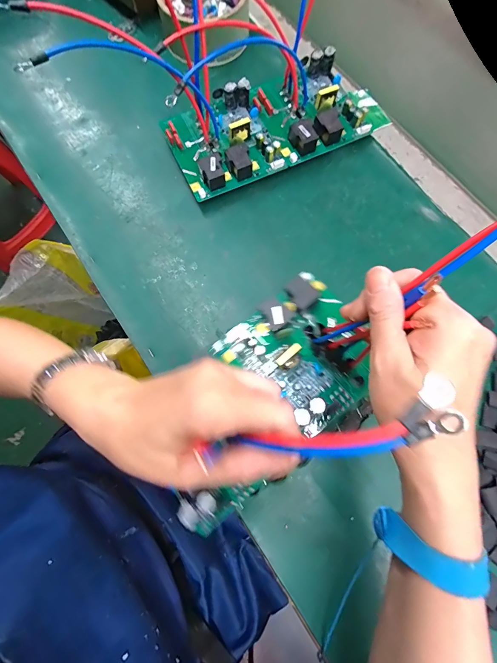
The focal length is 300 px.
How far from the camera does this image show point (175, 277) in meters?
0.35

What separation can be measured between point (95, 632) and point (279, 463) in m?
0.14

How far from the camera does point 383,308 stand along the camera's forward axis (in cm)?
17.7

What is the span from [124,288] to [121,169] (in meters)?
0.17

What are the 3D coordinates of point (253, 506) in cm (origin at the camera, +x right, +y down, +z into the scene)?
(0.5, 16.6, 28.8)

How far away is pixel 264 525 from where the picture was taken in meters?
0.28

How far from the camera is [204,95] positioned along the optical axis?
1.098 ft

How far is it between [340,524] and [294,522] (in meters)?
0.04

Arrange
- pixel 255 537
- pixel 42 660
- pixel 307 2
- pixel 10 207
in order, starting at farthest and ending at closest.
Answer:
1. pixel 10 207
2. pixel 307 2
3. pixel 255 537
4. pixel 42 660

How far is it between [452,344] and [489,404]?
21.9 centimetres

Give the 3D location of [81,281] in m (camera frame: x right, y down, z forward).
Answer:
(-0.350, -0.105, 0.636)

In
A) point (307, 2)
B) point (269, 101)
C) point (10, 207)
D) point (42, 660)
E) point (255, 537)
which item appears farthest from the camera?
point (10, 207)

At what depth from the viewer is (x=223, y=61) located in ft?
1.44

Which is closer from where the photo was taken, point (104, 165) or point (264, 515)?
point (264, 515)

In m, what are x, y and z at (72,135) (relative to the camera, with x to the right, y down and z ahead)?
(-0.235, -0.262, 0.406)

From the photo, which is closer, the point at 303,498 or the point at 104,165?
the point at 303,498

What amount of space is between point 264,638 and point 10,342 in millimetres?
1365

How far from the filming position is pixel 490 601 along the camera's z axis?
0.867 ft

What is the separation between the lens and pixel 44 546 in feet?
0.60

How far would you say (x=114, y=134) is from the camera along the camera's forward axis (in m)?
0.40

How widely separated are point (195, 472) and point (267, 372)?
5.64 inches

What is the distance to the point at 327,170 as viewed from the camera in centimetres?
39.1
